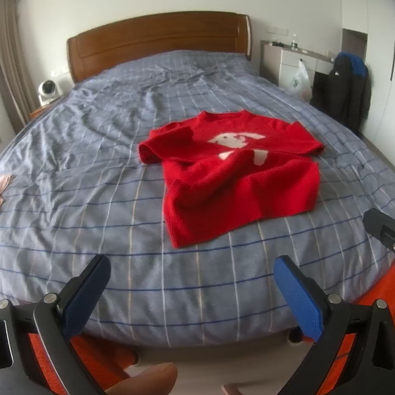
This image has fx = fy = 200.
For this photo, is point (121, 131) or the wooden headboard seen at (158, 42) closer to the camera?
point (121, 131)
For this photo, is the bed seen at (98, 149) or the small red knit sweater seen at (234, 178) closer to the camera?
small red knit sweater
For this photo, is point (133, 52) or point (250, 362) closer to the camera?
point (250, 362)
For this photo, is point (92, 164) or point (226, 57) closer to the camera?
point (92, 164)
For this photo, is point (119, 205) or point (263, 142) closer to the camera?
point (119, 205)
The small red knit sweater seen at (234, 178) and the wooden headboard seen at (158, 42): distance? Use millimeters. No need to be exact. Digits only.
1668
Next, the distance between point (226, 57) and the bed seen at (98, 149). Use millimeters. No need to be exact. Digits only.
1415
